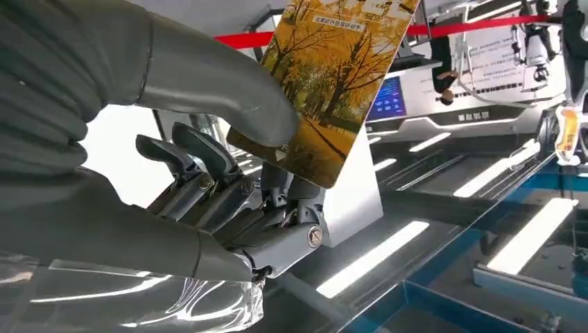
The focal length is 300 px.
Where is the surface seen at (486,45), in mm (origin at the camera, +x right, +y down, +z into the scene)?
(3093, -1998, 4798)

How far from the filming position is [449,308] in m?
1.924

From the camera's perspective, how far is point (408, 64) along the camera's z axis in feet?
3.791

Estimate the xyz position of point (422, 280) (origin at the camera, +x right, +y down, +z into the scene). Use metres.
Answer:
(0.994, 0.869, 2.323)

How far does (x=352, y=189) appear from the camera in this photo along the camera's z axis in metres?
3.573

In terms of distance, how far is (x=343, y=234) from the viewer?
3.515 m

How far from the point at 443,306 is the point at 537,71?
13.939ft

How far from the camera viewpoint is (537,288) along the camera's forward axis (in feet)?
6.013

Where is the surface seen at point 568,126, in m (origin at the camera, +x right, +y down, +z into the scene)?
(1.348, -0.209, 1.461)

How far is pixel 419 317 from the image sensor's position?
2097mm

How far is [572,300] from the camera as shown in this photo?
1.687 meters

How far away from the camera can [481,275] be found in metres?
2.128

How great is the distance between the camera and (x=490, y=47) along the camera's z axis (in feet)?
15.621
